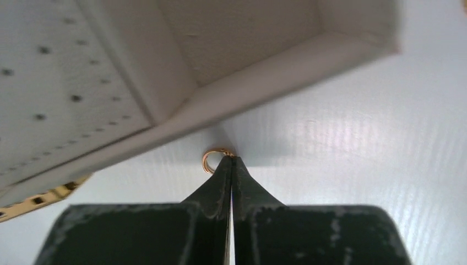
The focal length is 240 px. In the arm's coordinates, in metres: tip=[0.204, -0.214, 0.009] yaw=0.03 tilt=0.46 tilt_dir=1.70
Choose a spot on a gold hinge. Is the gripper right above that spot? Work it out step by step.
Gold hinge: pixel (36, 201)
Going straight down, the gripper lands at: (232, 159)
Offset right in the image: about -0.057 m
Offset up in the image: about 0.028 m (measured parallel to the ground, though from here the point appears below the landing spot)
Image right, in the arm's axes = (cos(yaw), sin(yaw)) = (cos(0.03), sin(0.03)) = (1.000, 0.030)
Image up, in the arm's axes = (-sin(yaw), cos(yaw)) = (-0.030, 1.000)
Move = offset right * image right + offset up * image up = -0.057 * (1.000, 0.030) + 0.028 * (-0.030, 1.000) = (-0.058, 0.026) m
Target = tip + move = (0.204, -0.214) + (-0.058, 0.026) = (0.146, -0.188) m
Length of the move = sqrt((-0.058)^2 + 0.026^2) = 0.064 m
Lined up (within 0.02 m)? 0.064 >= 0.02, so no
